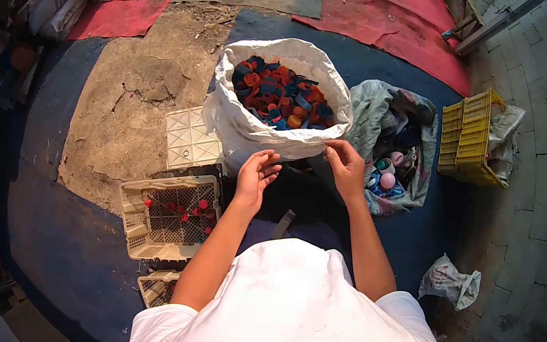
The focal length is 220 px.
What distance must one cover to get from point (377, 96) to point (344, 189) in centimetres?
47.3

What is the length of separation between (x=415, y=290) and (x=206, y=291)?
2.03 meters

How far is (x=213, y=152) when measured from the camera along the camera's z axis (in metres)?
1.15

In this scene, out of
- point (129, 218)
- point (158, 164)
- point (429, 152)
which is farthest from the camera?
point (158, 164)

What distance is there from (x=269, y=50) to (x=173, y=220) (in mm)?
878

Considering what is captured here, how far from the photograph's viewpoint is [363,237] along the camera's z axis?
1.366 ft

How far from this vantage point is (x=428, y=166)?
0.78 meters

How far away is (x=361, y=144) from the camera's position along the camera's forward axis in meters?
0.72

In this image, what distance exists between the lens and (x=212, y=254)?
1.338 feet

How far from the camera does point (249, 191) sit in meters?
0.44

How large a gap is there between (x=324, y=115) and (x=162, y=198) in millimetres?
841

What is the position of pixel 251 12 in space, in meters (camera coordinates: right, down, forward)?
(-0.172, -1.345, 1.533)

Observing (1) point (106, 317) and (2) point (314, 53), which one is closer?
(2) point (314, 53)

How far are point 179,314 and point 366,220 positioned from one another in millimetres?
394

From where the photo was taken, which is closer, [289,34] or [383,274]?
[383,274]

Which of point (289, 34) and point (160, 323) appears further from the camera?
point (289, 34)

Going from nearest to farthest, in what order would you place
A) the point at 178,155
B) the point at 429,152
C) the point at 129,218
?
1. the point at 429,152
2. the point at 129,218
3. the point at 178,155

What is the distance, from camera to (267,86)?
661 mm

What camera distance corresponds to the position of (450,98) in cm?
163.8

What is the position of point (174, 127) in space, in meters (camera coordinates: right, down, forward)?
(-0.556, -0.249, 1.159)

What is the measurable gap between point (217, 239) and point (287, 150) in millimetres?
283

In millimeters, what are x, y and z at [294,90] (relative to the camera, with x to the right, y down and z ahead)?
(68, -252, 669)

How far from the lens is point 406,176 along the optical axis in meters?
0.87
